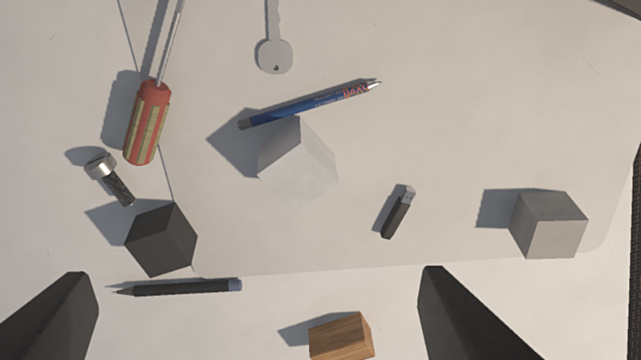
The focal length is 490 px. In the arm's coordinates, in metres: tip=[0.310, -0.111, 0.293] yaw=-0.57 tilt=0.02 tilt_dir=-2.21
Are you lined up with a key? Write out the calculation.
Key: pixel (274, 45)
Spot straight below the gripper: (275, 37)
Offset right in the image ≈ -0.001 m
Offset up in the image ≈ -0.006 m
Image right, in the arm's axes = (cos(yaw), sin(yaw)) = (cos(-0.57), sin(-0.57)) = (0.842, -0.540)
Image up, in the arm's axes = (-sin(yaw), cos(yaw)) = (0.540, 0.842)
Move = offset right × image right + offset up × image up = -0.001 × (0.842, -0.540) + (-0.006) × (0.540, 0.842) = (-0.004, -0.005) m
Goal = tip + move = (0.310, -0.111) + (-0.004, -0.005) = (0.306, -0.116) m
Length of the move = √((-0.004)² + (-0.005)²) = 0.006 m
Lined up (within 0.02 m)? 0.006 < 0.02, so yes
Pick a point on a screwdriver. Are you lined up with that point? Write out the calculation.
Screwdriver: pixel (150, 107)
Spot straight below the gripper: (275, 37)
Offset right in the image ≈ -0.086 m
Offset up in the image ≈ -0.041 m
Image right, in the arm's axes = (cos(yaw), sin(yaw)) = (cos(-0.57), sin(-0.57)) = (0.842, -0.540)
Image up, in the arm's axes = (-sin(yaw), cos(yaw)) = (0.540, 0.842)
Move = offset right × image right + offset up × image up = -0.086 × (0.842, -0.540) + (-0.041) × (0.540, 0.842) = (-0.095, 0.012) m
Goal = tip + move = (0.310, -0.111) + (-0.095, 0.012) = (0.215, -0.099) m
Length of the move = √((-0.095)² + 0.012²) = 0.096 m
Lined up (within 0.02 m)? 0.096 ≥ 0.02, so no
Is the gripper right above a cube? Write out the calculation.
Cube: pixel (547, 225)
Spot straight below the gripper: (275, 37)
Offset right in the image ≈ 0.203 m
Offset up in the image ≈ -0.133 m
Image right, in the arm's axes = (cos(yaw), sin(yaw)) = (cos(-0.57), sin(-0.57)) = (0.842, -0.540)
Image up, in the arm's axes = (-sin(yaw), cos(yaw)) = (0.540, 0.842)
Move = offset right × image right + offset up × image up = 0.203 × (0.842, -0.540) + (-0.133) × (0.540, 0.842) = (0.099, -0.222) m
Goal = tip + move = (0.310, -0.111) + (0.099, -0.222) = (0.409, -0.333) m
Length of the move = √(0.099² + (-0.222)²) = 0.243 m
Lined up (within 0.02 m)? 0.243 ≥ 0.02, so no
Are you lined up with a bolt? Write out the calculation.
Bolt: pixel (112, 180)
Spot straight below the gripper: (275, 37)
Offset right in the image ≈ -0.128 m
Offset up in the image ≈ -0.103 m
Image right, in the arm's axes = (cos(yaw), sin(yaw)) = (cos(-0.57), sin(-0.57)) = (0.842, -0.540)
Image up, in the arm's axes = (-sin(yaw), cos(yaw)) = (0.540, 0.842)
Move = offset right × image right + offset up × image up = -0.128 × (0.842, -0.540) + (-0.103) × (0.540, 0.842) = (-0.163, -0.018) m
Goal = tip + move = (0.310, -0.111) + (-0.163, -0.018) = (0.147, -0.129) m
Length of the move = √((-0.163)² + (-0.018)²) = 0.164 m
Lined up (within 0.02 m)? 0.164 ≥ 0.02, so no
